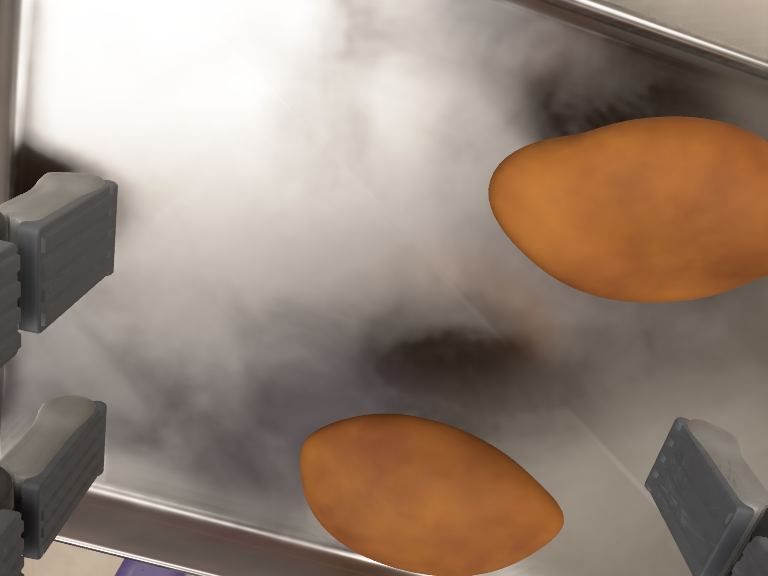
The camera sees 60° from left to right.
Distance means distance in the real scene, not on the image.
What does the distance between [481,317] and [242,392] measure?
111 millimetres

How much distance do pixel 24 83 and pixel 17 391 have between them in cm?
14.1

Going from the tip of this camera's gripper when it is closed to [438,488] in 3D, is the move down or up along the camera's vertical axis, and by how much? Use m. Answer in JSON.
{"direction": "down", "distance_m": 0.045}

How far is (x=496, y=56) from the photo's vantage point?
226 mm

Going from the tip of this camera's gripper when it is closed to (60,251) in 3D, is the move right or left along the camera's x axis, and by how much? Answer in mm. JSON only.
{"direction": "left", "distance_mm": 58}

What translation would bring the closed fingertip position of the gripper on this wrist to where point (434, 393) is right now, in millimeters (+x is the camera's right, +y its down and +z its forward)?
(20, 22, 138)

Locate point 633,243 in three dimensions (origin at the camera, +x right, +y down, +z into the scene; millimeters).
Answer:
(72, -13, 191)

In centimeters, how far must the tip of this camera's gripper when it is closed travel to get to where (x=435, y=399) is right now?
14.3

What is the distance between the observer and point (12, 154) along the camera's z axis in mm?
249

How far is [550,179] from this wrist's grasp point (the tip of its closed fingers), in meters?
0.082

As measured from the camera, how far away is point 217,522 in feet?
1.082

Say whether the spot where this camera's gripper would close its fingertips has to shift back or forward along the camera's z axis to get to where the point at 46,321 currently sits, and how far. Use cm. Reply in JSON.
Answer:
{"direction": "back", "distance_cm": 3.8}

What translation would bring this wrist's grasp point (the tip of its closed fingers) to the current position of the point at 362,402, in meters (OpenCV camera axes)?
(-0.011, 0.026, 0.142)

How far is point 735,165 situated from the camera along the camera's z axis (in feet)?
0.592

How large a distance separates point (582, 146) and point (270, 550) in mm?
246

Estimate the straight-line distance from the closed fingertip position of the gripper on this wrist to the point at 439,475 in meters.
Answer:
0.088

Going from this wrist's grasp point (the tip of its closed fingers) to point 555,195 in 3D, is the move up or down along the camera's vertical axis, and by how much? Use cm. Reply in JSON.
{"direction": "up", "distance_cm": 5.1}

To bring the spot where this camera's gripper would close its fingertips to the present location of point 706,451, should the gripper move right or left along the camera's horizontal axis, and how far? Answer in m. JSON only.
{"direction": "right", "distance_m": 0.066}

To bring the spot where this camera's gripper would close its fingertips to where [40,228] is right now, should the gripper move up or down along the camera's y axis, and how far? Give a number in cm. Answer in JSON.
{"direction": "up", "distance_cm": 3.4}

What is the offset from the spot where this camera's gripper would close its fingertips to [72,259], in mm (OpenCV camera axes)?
(-58, -30, -32)
